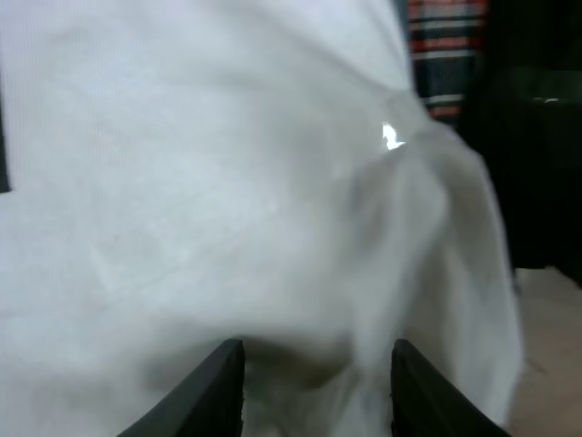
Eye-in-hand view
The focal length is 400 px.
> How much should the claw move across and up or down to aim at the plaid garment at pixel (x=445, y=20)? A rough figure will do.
right: 63 mm / up: 76 mm
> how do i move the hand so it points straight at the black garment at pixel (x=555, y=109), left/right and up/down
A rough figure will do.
right: 98 mm / up: 42 mm
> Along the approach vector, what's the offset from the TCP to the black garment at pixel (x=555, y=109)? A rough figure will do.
95 mm
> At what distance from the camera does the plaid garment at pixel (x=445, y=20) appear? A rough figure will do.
198 mm
